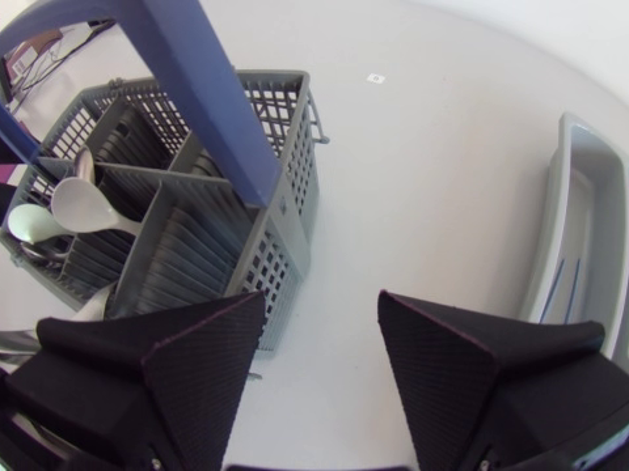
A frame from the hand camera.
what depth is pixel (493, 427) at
4.3 centimetres.
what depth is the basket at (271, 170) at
11.2 centimetres.
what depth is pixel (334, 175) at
25.4 centimetres.
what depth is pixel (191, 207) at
15.0 centimetres.
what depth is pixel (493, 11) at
32.7 centimetres.
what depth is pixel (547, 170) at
23.3 centimetres.
